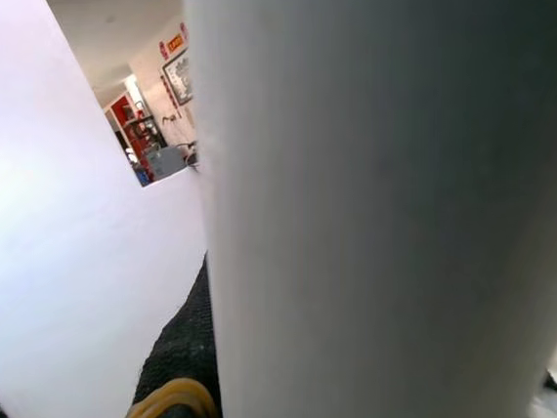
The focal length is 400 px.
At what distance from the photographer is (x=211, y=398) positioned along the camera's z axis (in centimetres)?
6.9

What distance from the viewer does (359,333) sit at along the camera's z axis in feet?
0.202

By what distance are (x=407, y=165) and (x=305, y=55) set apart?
0.064 ft

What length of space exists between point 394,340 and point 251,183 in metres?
0.033

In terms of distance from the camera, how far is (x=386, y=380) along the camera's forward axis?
64 mm

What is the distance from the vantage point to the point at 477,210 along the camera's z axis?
0.173 ft

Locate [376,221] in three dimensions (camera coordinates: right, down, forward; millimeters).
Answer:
(13, 2, 54)

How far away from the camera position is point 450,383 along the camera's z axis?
6.3 centimetres

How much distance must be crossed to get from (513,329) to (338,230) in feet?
0.108

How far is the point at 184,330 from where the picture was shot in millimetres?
76

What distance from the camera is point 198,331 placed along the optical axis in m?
0.076

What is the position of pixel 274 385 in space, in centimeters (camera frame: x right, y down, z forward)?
(-0.1, 3.1, 6.9)

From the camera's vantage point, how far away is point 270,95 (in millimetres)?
54

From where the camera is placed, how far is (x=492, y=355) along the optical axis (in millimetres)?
62

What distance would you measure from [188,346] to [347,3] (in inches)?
2.44

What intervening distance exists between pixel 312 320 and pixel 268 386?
17mm

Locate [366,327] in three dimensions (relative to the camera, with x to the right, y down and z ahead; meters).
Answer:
(0.014, 0.018, 0.061)
